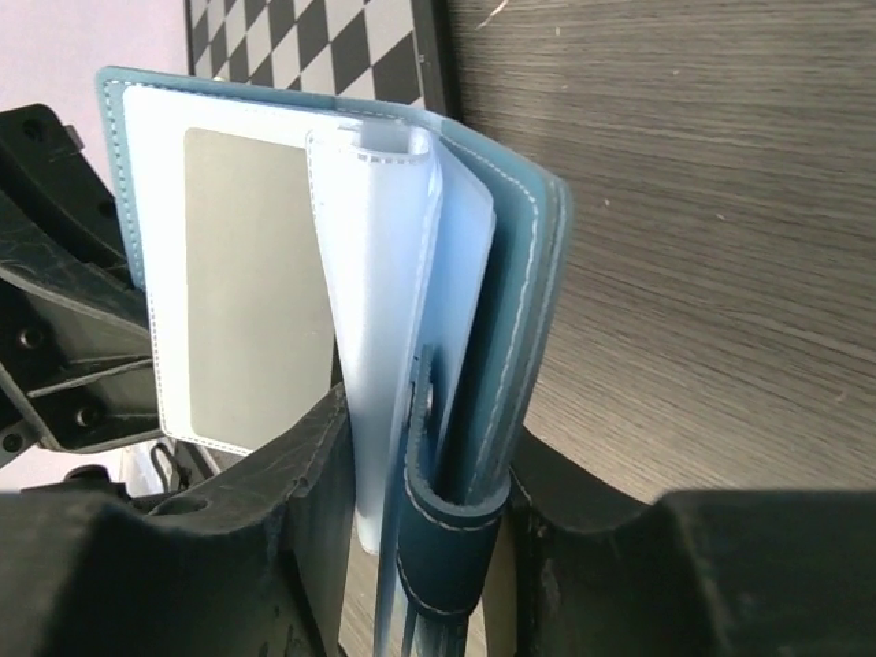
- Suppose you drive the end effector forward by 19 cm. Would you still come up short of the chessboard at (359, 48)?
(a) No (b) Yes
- (b)
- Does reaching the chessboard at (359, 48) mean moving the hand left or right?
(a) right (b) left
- (b)
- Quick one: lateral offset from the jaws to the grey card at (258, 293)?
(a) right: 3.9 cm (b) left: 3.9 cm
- (b)
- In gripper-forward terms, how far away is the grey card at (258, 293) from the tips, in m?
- 0.019 m.
